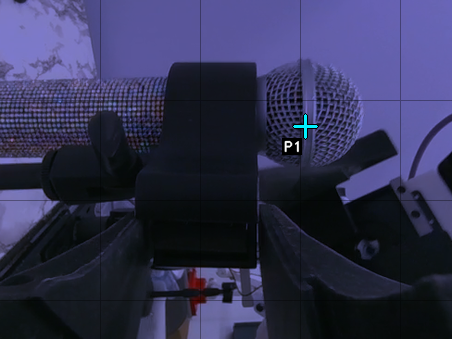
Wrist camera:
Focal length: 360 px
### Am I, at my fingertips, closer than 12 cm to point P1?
yep

